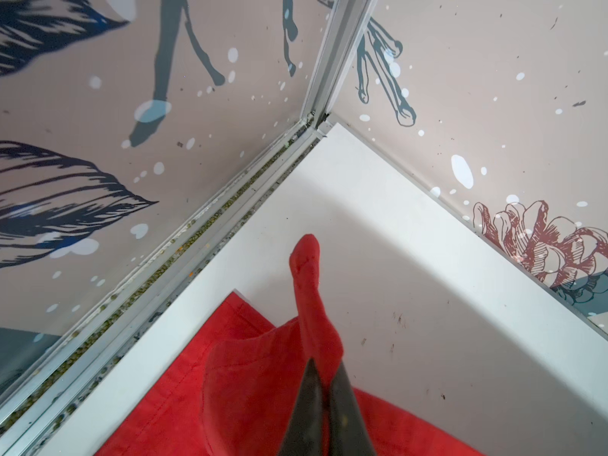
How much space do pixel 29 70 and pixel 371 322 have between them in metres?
0.35

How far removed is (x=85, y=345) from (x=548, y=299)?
2.216 ft

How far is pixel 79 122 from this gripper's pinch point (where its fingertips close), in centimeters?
19.3

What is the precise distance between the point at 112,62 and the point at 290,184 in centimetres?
23.8

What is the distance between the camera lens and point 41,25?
0.12 meters

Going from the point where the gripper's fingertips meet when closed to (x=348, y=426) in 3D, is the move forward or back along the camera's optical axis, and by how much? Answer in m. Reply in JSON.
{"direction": "back", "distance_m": 0.031}

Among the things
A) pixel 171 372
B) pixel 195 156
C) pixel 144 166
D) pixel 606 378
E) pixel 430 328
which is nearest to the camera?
pixel 144 166

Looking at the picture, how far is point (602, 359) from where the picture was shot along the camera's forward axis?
402 mm

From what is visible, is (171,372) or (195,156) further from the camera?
(195,156)

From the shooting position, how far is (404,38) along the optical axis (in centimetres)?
34.1

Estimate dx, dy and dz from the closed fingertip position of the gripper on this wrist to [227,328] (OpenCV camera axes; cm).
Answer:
(-8.6, 5.1, 18.7)

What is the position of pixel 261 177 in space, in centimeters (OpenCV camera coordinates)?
(-6.5, -7.5, 41.2)

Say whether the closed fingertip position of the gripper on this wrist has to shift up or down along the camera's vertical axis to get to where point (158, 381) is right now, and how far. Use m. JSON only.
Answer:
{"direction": "down", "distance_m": 0.085}

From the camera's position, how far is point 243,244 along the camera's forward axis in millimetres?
323

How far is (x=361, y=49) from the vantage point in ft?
1.25

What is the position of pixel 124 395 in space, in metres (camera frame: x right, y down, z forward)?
(-0.159, 0.140, 0.245)

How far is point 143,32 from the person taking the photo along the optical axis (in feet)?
0.53

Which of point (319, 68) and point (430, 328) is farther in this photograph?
point (319, 68)

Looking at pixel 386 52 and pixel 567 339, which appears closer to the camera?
pixel 386 52

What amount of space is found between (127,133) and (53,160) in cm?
4.7

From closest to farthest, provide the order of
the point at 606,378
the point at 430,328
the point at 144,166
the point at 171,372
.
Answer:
1. the point at 144,166
2. the point at 171,372
3. the point at 430,328
4. the point at 606,378

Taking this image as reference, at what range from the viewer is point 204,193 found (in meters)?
0.36

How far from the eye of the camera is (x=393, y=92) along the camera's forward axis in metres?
0.40

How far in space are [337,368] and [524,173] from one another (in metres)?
0.45

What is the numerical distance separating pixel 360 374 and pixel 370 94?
391 millimetres

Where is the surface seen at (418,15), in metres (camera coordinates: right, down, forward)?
(0.149, -0.257, 0.315)

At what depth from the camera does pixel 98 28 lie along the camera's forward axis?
142 millimetres
